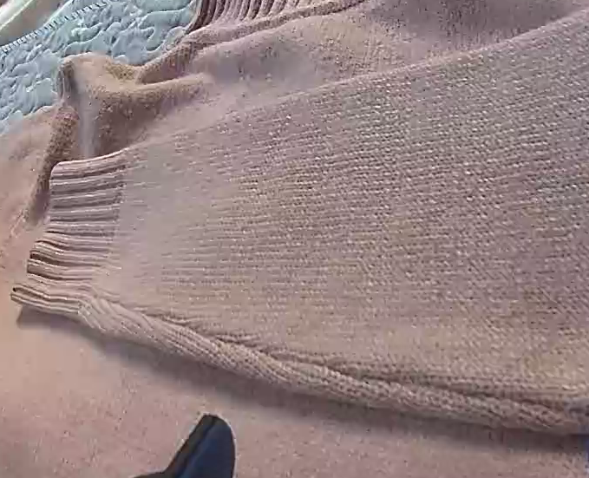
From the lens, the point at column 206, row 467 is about 4 in away.
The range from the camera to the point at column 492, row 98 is 6 in.
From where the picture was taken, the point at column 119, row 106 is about 12 in away.
